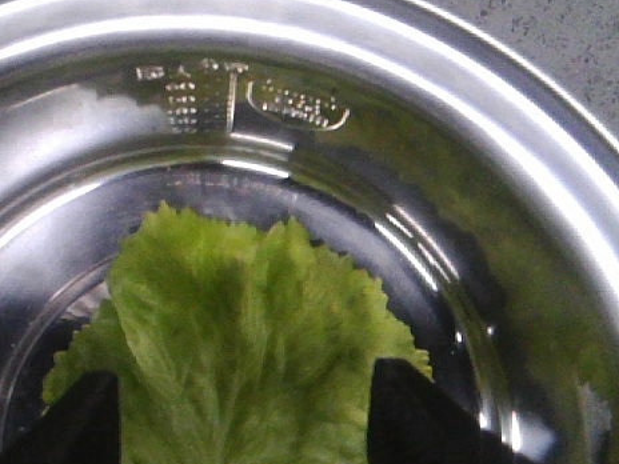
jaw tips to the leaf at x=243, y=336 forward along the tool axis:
0.033 meters
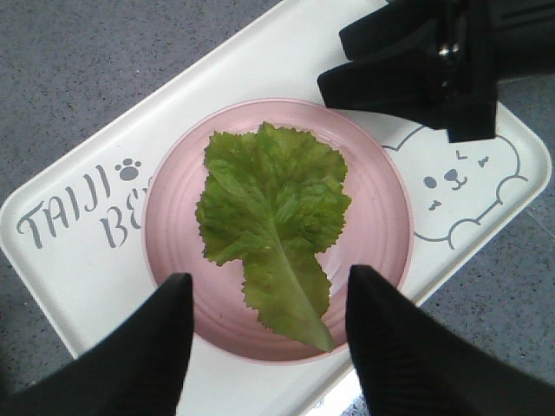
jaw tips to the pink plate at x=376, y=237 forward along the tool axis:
0.196 meters
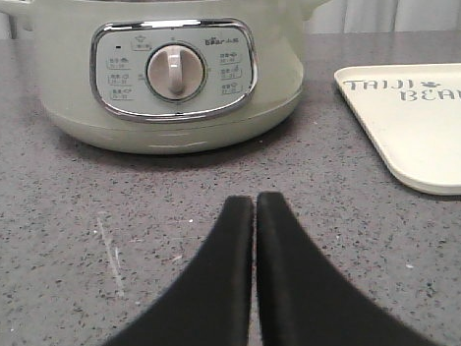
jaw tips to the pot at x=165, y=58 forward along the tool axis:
0.227 meters
